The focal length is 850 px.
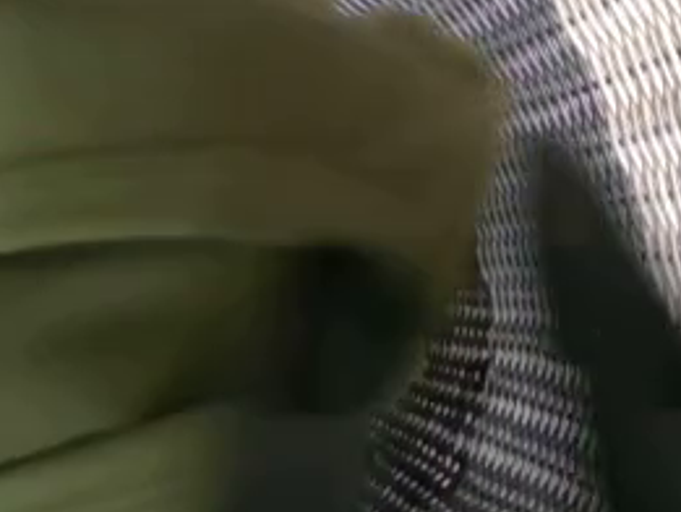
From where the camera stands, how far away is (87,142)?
0.11m

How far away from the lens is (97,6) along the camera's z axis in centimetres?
10.5

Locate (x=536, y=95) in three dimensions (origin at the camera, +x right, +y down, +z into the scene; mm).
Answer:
(107, -90, 455)

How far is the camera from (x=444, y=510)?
0.57 m

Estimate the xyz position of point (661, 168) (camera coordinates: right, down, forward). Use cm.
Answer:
(16.0, -4.5, 41.4)

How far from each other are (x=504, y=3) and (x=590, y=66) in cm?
5.7

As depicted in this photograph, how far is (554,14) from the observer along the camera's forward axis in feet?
1.36

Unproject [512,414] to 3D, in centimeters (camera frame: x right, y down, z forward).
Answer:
(11.0, 9.9, 55.1)

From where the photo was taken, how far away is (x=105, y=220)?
0.365 feet

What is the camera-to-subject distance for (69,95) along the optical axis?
10.6 centimetres

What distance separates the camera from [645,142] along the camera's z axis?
41.5cm

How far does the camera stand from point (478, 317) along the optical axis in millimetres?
584

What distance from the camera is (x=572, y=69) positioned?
1.401 ft
